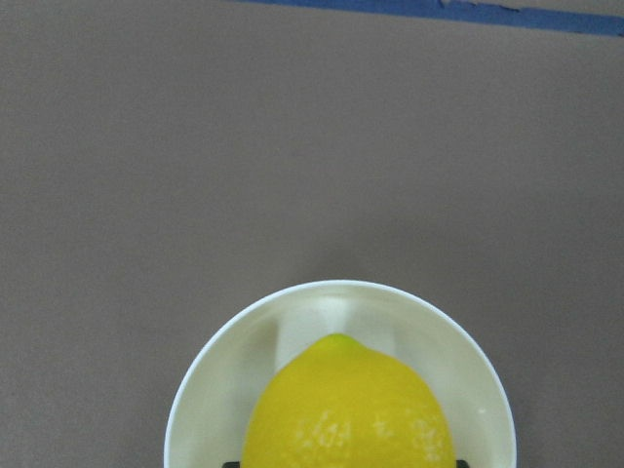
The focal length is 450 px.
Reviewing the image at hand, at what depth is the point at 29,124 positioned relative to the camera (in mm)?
198

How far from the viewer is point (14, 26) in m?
0.199

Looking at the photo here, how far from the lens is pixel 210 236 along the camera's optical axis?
0.200 m

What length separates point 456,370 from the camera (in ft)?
0.588

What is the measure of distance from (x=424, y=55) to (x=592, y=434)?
0.188 metres

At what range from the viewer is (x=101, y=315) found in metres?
0.197

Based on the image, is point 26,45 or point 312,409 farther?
point 26,45

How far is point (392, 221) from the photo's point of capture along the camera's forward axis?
0.669 feet

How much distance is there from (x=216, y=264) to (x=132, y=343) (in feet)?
0.165

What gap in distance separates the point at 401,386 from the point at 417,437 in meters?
0.017

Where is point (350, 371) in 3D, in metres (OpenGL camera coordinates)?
(0.013, -0.047, -0.155)

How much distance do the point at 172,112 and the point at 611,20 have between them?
8.30 inches

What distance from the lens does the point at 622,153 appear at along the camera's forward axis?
0.211 meters

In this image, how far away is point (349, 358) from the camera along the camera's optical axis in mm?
162

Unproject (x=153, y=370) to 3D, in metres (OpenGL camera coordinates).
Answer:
(-0.069, -0.059, -0.198)

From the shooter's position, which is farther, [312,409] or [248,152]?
[248,152]

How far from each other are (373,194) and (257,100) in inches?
2.64

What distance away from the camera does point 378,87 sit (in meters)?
0.206

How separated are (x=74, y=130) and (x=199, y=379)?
12.2 cm

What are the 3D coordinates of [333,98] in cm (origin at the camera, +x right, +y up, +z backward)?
(1.0, 6.2, -20.5)

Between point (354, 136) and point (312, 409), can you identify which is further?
point (354, 136)
